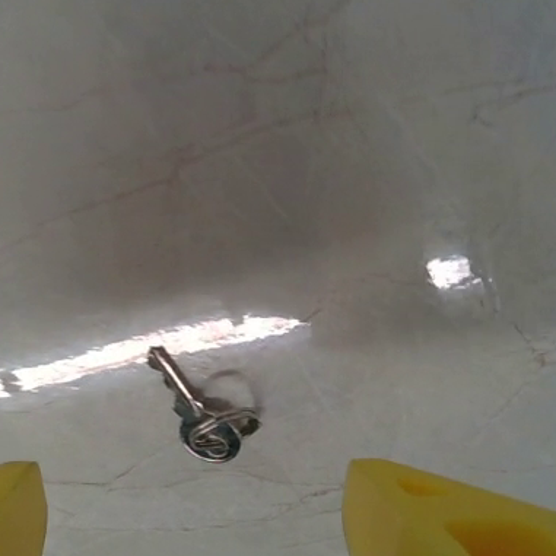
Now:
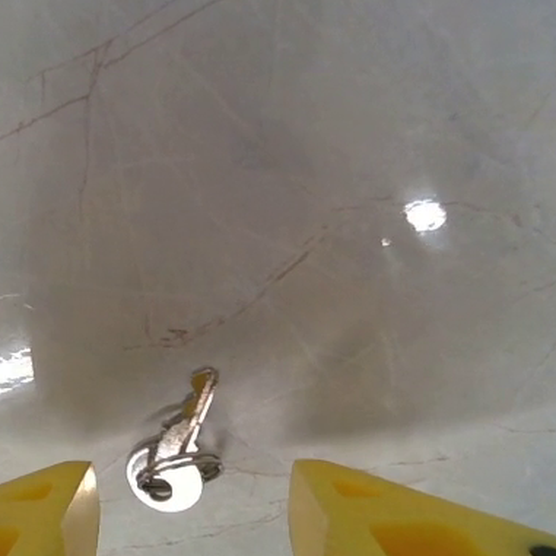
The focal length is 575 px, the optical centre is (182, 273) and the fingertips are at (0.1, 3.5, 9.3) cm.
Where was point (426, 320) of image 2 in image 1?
[407, 370]
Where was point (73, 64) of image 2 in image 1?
[163, 158]
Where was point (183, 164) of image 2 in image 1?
[234, 235]
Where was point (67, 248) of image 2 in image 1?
[140, 286]
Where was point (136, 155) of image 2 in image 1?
[201, 225]
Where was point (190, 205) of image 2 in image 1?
[236, 264]
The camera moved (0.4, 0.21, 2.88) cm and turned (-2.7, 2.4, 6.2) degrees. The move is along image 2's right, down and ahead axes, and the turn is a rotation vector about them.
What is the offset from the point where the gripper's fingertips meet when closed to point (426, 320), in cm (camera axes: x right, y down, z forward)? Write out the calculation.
Match in image 1: (407, 370)
Lens distortion: small
Without the rotation = (407, 370) rotated by (2.7, -2.4, -6.2) degrees = (386, 318)
Disparity in x = 386 - 426 = -40 px
Pixels from centre = 386 - 182 = 204 px
Depth = (focal length * move right - pixels from centre * move ahead) / disparity = (575 * 0.4 - 204 * 2.88) / (-40) = (230 - 587.52) / (-40) = -357.52 / (-40) = 8.9 cm
Right of the camera = (x - centre x) * depth / focal length = (426 - 182) * 8.9 / 575 = 3.8 cm
Down from the camera = (y - centre y) * depth / focal length = (320 - 273) * 8.9 / 575 = 0.7 cm
Offset = (right, down, depth) - fingertips = (3.8, 0.7, 8.9) - (0.1, 3.5, 9.3) = (3.7, -2.8, -0.4) cm
If I closed now, would that point be between the fingertips? no
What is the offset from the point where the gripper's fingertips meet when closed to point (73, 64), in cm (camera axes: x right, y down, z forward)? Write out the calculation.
Match in image 1: (163, 158)
Lens distortion: small
Without the rotation = (163, 158) rotated by (2.7, -2.4, -6.2) degrees = (125, 133)
Disparity in y = 133 - 64 = 69 px
Pixels from centre = 133 - 273 = -140 px
Depth = (focal length * move down - pixels from centre * move ahead) / disparity = (575 * 0.21 - (-140) * 2.88) / 69 = (120.75 - (-403.2)) / 69 = 523.95 / 69 = 7.6 cm
Right of the camera = (x - centre x) * depth / focal length = (73 - 182) * 7.6 / 575 = -1.4 cm
Down from the camera = (y - centre y) * depth / focal length = (64 - 273) * 7.6 / 575 = -2.8 cm
Offset = (right, down, depth) - fingertips = (-1.4, -2.8, 7.6) - (0.1, 3.5, 9.3) = (-1.5, -6.3, -1.7) cm
If I closed now, would that point be between the fingertips? no
